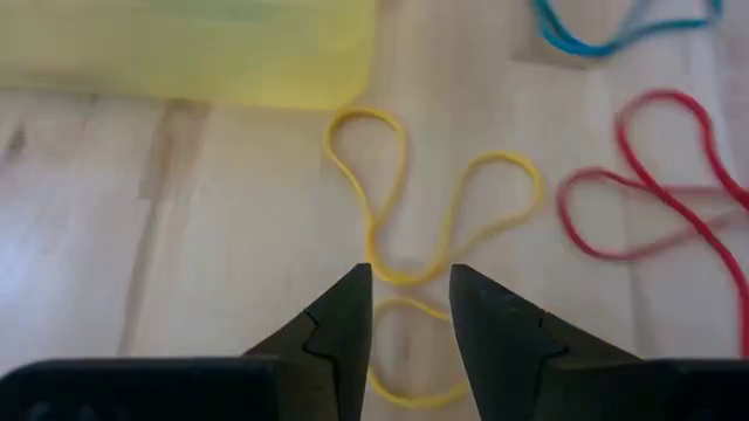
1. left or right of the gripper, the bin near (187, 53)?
Left.
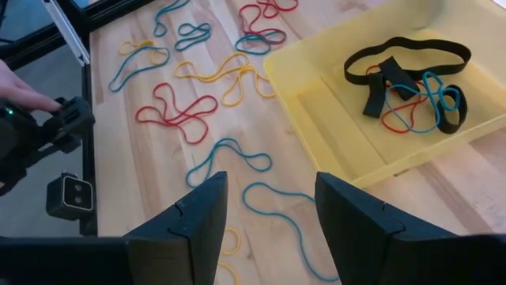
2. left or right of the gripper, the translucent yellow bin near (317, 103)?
Right.
